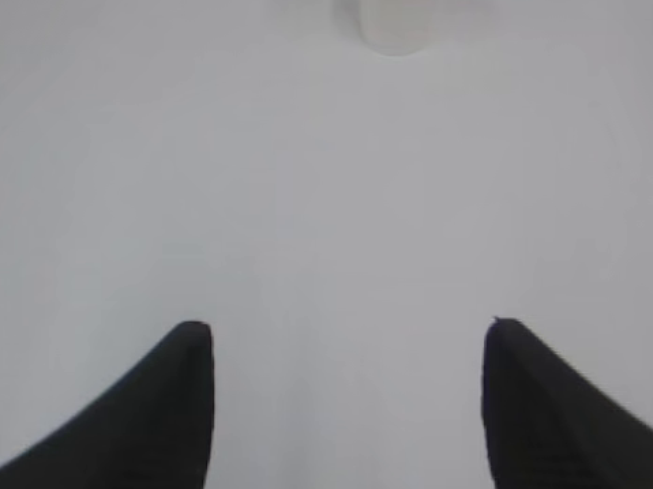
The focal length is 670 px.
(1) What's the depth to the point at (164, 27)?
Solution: That's 52.7 cm.
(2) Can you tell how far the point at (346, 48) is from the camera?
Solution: Somewhere near 51.6 cm.
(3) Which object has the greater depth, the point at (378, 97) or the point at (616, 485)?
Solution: The point at (378, 97) is farther.
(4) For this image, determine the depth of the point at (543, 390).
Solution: About 9.5 cm.
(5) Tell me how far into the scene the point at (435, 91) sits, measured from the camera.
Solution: Maybe 48.9 cm.
